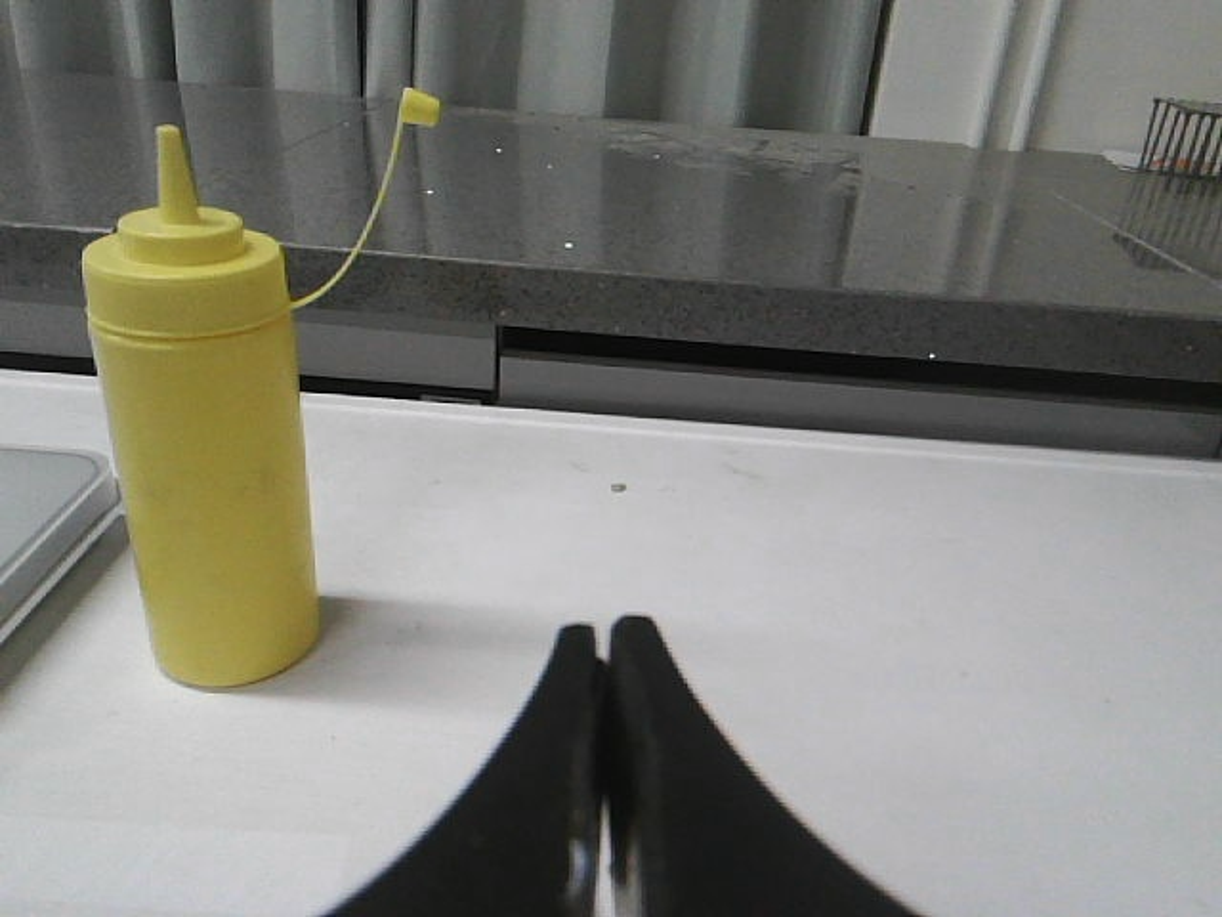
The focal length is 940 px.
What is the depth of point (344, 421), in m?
0.57
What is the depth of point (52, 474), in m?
0.42
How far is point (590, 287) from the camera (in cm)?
55.8
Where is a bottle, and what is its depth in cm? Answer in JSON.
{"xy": [193, 339], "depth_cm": 29.5}
